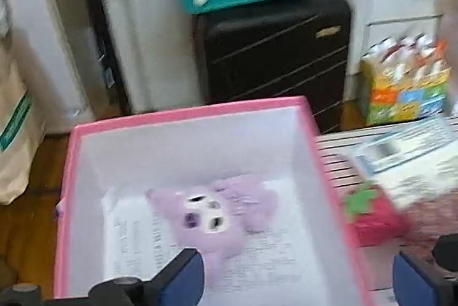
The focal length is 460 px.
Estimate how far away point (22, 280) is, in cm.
101.3
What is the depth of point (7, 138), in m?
0.94
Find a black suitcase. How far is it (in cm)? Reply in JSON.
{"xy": [272, 54], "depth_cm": 95.6}
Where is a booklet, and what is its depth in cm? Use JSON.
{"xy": [415, 155], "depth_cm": 46.5}
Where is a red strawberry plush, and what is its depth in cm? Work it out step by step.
Location: (371, 212)
Opposite edges: (357, 186), (388, 241)
Span in the image = sqrt((388 - 357)^2 + (241 - 186)^2) = 63 px
Real span ≈ 5.7 cm
Depth = focal length * real span / span in the image = 460 * 5.7 / 63 = 41.6 cm
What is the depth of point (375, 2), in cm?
119.7
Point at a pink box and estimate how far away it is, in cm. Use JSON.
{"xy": [68, 215], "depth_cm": 30.7}
